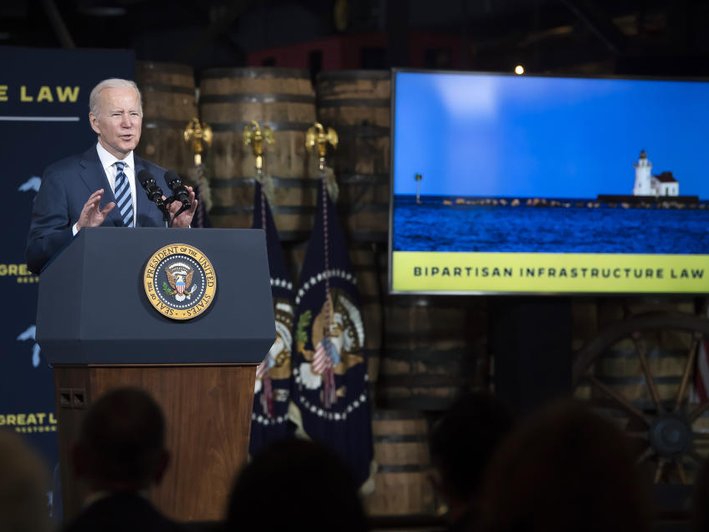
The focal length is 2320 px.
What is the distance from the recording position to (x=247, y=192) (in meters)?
11.2

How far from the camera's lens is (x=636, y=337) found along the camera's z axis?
38.4ft

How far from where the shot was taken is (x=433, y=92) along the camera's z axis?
415 inches

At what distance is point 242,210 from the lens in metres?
11.2

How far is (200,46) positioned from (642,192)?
30.3 feet

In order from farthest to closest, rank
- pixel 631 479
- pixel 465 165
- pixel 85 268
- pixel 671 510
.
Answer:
pixel 465 165 > pixel 85 268 > pixel 671 510 > pixel 631 479

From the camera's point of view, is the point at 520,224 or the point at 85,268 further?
the point at 520,224

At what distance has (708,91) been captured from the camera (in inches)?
433

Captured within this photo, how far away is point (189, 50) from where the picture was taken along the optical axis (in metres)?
19.0

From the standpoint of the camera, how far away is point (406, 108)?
34.3ft

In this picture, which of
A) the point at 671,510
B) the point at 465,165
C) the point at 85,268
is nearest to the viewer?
the point at 671,510

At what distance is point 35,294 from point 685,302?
3.80 meters

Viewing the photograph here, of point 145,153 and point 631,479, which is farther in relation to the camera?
point 145,153

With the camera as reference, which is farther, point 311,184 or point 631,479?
point 311,184

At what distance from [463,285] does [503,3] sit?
10.7m

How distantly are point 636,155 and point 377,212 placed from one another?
1.32m

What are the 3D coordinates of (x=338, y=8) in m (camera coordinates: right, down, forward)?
(-0.15, -2.37, 21.33)

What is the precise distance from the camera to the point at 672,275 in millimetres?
10907

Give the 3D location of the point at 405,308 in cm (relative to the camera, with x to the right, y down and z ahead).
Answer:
(25, 21, 1153)

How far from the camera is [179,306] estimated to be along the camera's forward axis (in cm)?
574

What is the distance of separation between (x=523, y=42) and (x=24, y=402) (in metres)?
11.5

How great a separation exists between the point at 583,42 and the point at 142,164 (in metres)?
13.1

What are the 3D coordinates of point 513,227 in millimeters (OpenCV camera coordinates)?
(728, -177, 10633)
